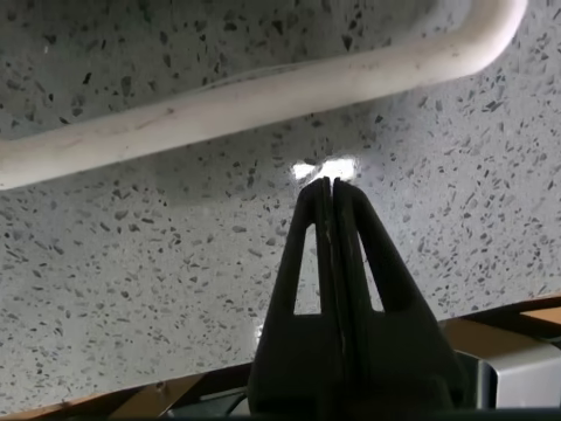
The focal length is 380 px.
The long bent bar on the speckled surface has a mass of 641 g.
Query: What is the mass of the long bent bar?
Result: 641 g
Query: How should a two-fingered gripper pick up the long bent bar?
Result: It should close its fingers across the narrow width of the straight section, keeping the bar steady as it lifts.
Query: Looking at this photo, is the white loop handle located at (226, 108) or point (189, 68) farther from where the picture was taken?
Result: point (189, 68)
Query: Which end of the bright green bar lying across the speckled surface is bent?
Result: The bar is off-white rather than green, and it bends near its right end.
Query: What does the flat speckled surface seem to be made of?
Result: It looks like terrazzo or a similar speckled stone material.
Query: Distance of point (500, 315) from the lens in cm?
Result: 28.4
Query: Depth of point (333, 290) from the viewer in cm?
Result: 8.1
